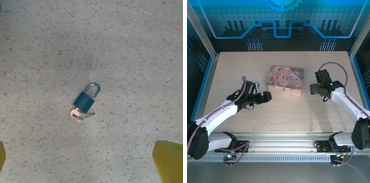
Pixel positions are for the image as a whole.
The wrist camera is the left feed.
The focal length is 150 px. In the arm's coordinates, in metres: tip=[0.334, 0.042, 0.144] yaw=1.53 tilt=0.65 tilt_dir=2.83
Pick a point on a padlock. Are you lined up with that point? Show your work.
Padlock: pixel (87, 100)
Where the gripper would land if it went straight down: (60, 130)
Gap right in the picture ≈ 0.039 m
Gap up in the picture ≈ 0.045 m
Picture right, in the arm's axes = (cos(yaw), sin(yaw)) = (cos(1.53), sin(1.53)) = (0.041, 0.999)
Picture up, in the arm's axes = (-sin(yaw), cos(yaw)) = (-0.999, 0.041)
Move = gap right × picture right + gap up × picture up = 0.039 × (0.041, 0.999) + 0.045 × (-0.999, 0.041) = (-0.043, 0.041) m
New position = tip + move = (0.334, 0.042) + (-0.043, 0.041) = (0.291, 0.083) m
Distance to move = √((-0.043)² + 0.041²) = 0.059 m
Lined up (within 0.02 m)? 0.059 ≥ 0.02, so no
